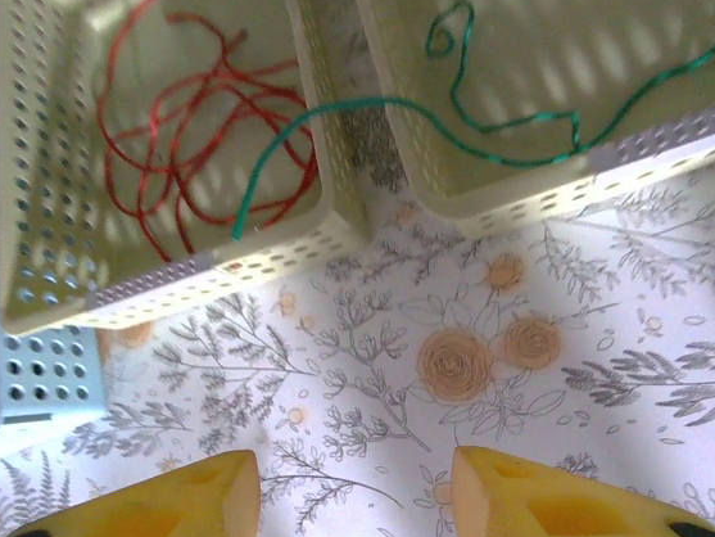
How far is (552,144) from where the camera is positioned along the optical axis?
10.66 inches

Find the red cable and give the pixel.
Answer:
[182,136]

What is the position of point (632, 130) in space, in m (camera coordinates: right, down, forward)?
(0.141, -0.071, 0.259)

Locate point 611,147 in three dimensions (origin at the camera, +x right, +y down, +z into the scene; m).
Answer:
(0.092, -0.044, 0.182)

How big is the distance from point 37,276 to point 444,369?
250 millimetres

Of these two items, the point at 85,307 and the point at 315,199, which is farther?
the point at 315,199

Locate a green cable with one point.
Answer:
(371, 102)

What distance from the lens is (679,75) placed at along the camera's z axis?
0.839 ft

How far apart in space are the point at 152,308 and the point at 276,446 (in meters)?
0.115

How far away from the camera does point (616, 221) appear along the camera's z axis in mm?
254

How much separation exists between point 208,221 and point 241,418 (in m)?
0.130

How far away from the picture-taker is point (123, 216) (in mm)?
366

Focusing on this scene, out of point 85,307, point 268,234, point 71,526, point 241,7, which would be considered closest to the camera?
point 71,526

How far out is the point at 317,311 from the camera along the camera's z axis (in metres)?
0.300

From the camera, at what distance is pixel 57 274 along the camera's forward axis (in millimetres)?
315

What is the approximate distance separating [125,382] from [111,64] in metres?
0.254

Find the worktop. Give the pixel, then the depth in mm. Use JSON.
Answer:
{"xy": [602, 398], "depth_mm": 239}

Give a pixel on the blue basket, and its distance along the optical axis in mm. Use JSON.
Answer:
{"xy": [50, 374], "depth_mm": 300}

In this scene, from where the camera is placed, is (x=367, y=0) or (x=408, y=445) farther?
(x=408, y=445)

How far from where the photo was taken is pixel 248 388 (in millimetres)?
305

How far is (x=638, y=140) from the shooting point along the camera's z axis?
179 millimetres
